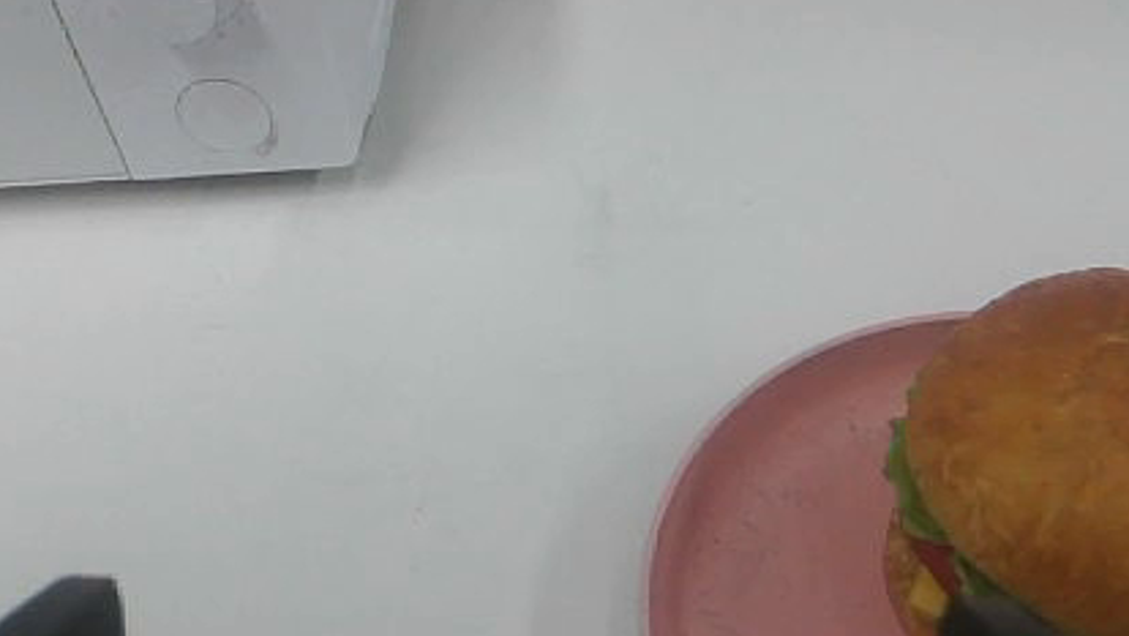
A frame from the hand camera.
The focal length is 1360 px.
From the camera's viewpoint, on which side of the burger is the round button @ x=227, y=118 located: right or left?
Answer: Left.
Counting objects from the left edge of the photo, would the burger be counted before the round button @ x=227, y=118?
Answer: No.
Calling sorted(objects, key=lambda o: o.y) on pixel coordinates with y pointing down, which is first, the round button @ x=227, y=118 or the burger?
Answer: The round button.
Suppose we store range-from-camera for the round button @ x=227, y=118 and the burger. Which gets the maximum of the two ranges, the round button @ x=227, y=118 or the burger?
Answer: The round button.
